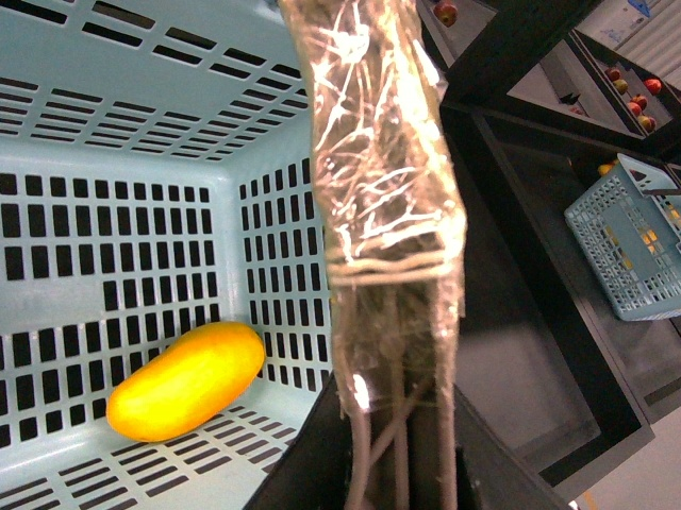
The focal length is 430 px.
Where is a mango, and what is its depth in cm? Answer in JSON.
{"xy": [211, 363], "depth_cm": 28.6}
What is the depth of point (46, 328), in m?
0.259
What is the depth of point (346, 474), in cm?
6.2
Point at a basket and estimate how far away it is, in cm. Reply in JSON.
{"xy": [160, 217], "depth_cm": 31.9}
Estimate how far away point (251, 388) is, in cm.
32.9
